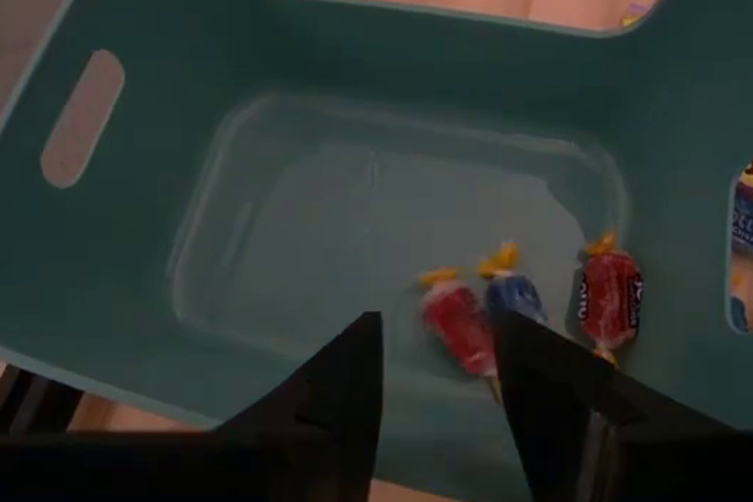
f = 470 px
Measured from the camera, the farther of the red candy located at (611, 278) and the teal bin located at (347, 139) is the teal bin.
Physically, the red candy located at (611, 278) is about 3 centimetres in length.
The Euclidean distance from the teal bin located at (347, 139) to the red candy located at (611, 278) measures 12 centimetres.
